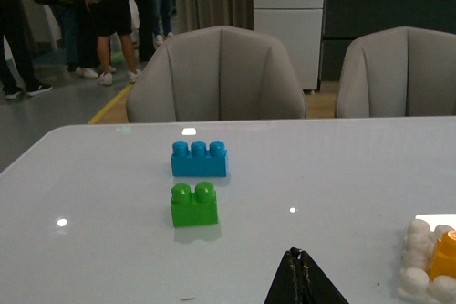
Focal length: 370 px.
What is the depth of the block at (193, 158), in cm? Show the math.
Physical size ~ 9.6 cm
Edge pixels: (171, 158), (227, 158)
Size in pixels = 227 - 171 = 56 px
Distance from the camera = focal length * physical size / size in pixels = 370 * 9.6 / 56 = 63.4 cm
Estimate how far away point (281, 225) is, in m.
0.52
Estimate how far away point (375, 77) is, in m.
1.03
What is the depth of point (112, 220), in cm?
54.0
